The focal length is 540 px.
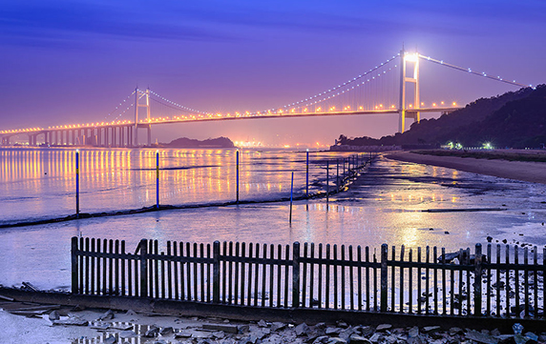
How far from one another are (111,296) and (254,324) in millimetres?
2259

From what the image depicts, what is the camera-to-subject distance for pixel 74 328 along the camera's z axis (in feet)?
23.9

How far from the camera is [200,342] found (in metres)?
6.54

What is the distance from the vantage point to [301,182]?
3978 centimetres

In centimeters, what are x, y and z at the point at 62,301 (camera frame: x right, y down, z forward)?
(-321, 198, 822)

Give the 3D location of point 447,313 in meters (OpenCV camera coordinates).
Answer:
(2.29, 1.87, 7.16)

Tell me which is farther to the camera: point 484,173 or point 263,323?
point 484,173

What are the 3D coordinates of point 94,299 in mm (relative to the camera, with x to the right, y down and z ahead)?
(-2687, 1921, 8092)

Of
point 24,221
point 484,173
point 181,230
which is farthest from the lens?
point 484,173

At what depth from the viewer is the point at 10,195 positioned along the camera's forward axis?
103 feet

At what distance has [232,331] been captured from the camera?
23.3 feet

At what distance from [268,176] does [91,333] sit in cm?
4212

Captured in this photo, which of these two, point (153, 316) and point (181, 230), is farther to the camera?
point (181, 230)

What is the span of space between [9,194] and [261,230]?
22.7 m

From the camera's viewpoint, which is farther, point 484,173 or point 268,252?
point 484,173

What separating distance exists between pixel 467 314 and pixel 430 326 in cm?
51

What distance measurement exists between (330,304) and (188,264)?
7.21ft

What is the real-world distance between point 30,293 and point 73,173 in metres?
49.9

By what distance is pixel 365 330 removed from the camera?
22.6ft

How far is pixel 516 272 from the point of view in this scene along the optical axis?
7.06m

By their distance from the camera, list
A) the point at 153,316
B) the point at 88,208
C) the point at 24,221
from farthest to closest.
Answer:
the point at 88,208 → the point at 24,221 → the point at 153,316

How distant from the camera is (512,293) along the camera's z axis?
836 cm

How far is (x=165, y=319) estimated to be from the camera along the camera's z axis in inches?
299
